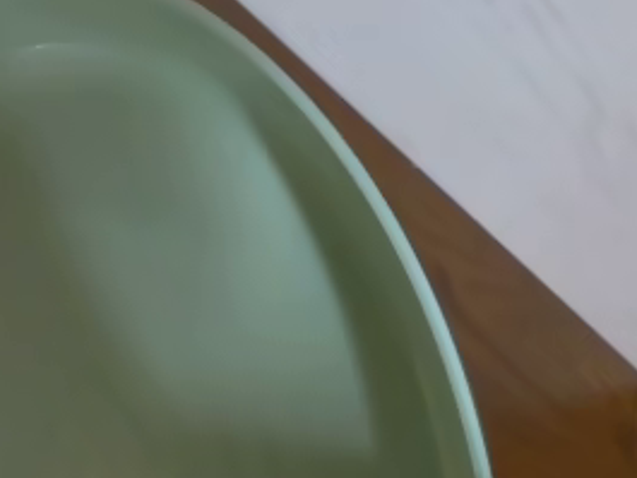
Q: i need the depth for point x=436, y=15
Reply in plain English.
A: From where the picture was taken, point x=436, y=15 is about 47.2cm away.
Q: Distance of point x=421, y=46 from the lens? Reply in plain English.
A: From the lens, point x=421, y=46 is about 49.4cm away.
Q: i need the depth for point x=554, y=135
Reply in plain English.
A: Measured from the camera, point x=554, y=135 is 53.5cm away.
